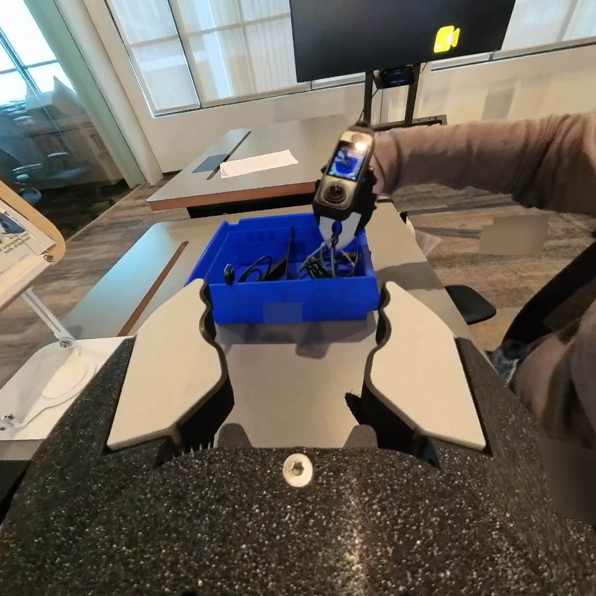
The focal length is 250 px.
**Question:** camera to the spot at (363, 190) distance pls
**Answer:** The spot at (363, 190) sits about 0.333 m away.

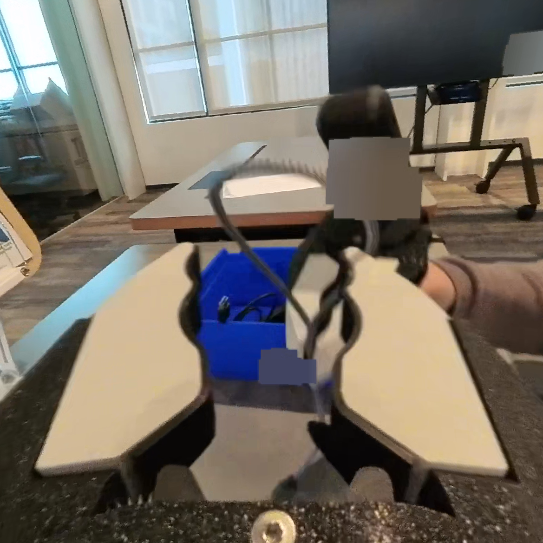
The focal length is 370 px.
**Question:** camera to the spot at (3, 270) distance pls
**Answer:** The spot at (3, 270) sits about 0.463 m away.

